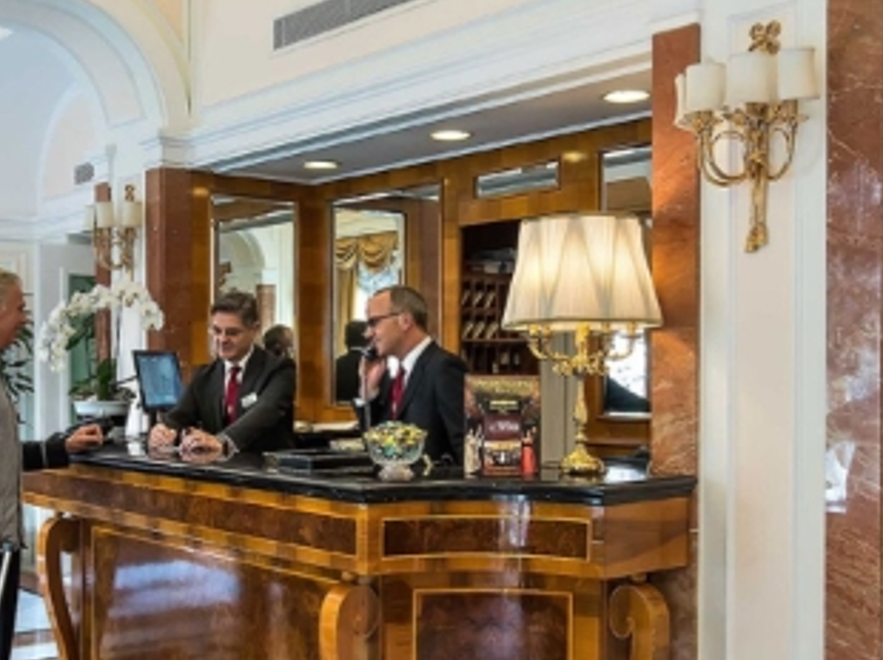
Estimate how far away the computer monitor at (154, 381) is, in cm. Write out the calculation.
Endpoints: (157, 350), (157, 412)
Actual size ≈ 25.4 cm
Size in the image = 412 − 350 = 62 px
Focal length ≈ 1190 px
Distance from the camera = focal length × actual size ÷ size in the image = 1190 × 25.4 ÷ 62 = 487.5 cm
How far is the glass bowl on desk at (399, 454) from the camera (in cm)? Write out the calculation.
Endpoints: (362, 441), (426, 441)
Actual size ≈ 18.3 cm
Size in the image = 426 − 362 = 64 px
Distance from the camera = focal length × actual size ÷ size in the image = 1190 × 18.3 ÷ 64 = 340.3 cm
